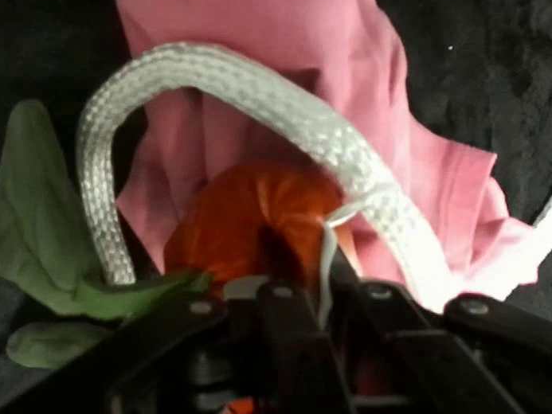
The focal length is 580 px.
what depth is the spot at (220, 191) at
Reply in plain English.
16.0 cm from the camera.
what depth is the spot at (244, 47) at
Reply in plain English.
That's 16.2 cm.
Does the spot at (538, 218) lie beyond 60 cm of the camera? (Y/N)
N
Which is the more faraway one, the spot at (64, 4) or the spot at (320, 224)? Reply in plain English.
The spot at (64, 4) sits farther back.
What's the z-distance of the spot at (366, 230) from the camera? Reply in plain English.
I'd estimate 16.8 cm.
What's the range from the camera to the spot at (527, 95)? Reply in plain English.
Around 28.8 cm.
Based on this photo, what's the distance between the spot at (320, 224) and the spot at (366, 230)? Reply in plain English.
Straight line: 1.9 cm.
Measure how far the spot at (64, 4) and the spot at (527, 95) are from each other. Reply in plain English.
Straight line: 21.2 cm.
